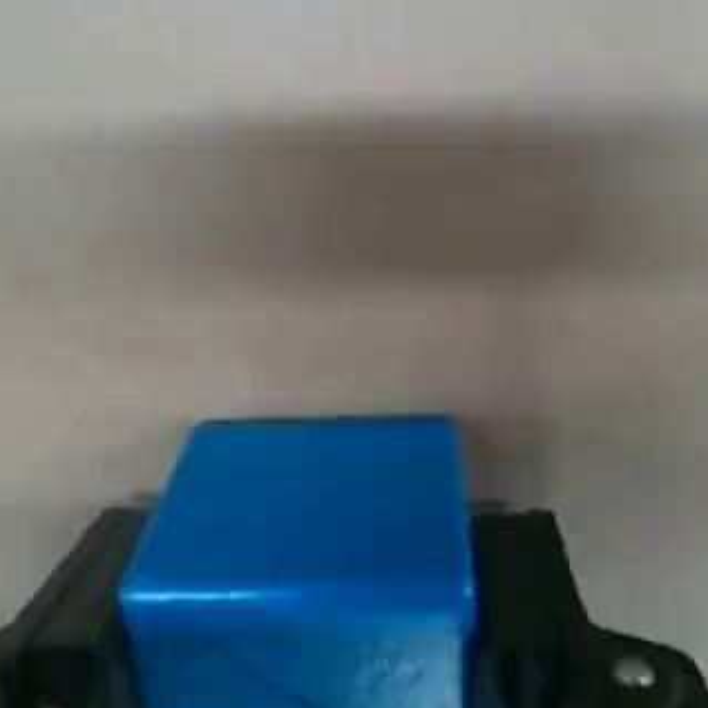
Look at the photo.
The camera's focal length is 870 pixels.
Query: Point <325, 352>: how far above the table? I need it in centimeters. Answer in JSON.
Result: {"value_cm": 0.0}
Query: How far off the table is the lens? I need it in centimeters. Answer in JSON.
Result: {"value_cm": 14.6}
